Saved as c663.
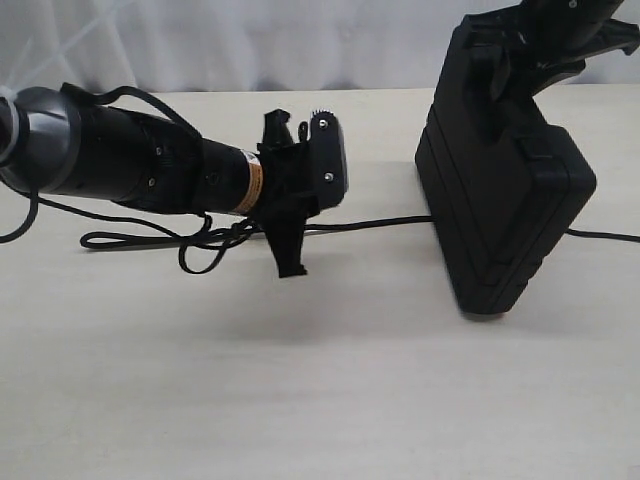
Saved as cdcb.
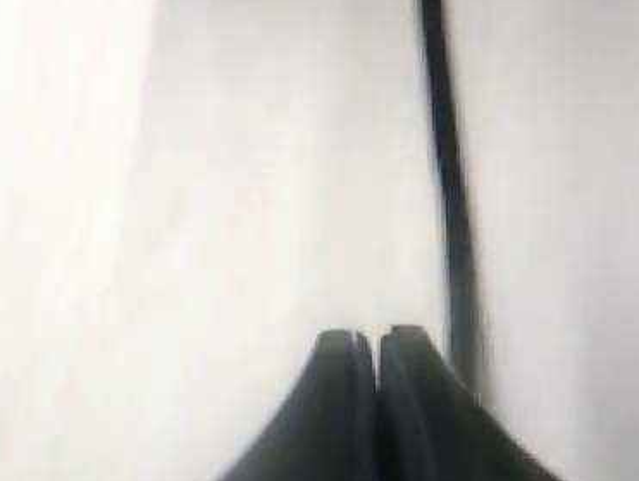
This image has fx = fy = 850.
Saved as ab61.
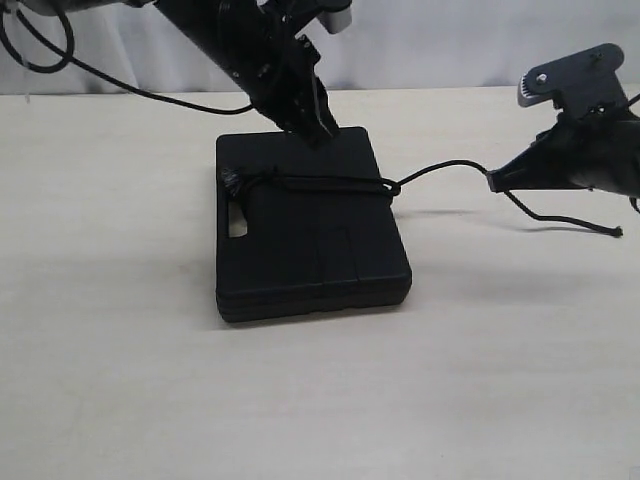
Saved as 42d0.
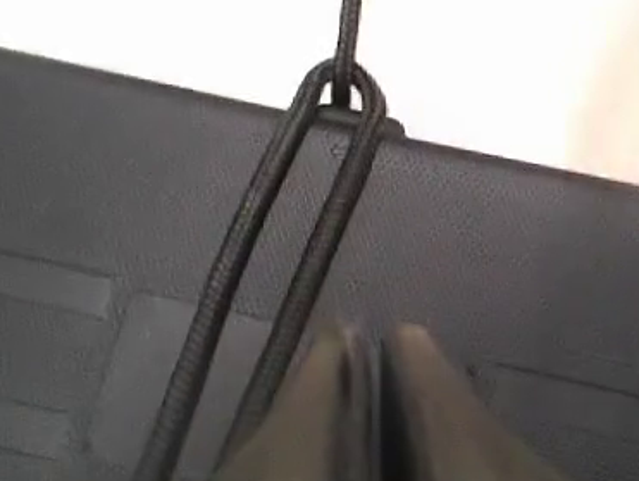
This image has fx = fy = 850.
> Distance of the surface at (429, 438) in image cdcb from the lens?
83 millimetres
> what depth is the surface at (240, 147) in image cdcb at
275 millimetres
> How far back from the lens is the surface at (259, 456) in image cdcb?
82 millimetres
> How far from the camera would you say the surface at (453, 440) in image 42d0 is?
83 millimetres
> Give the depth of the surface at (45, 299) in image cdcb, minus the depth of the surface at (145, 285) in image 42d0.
86 millimetres
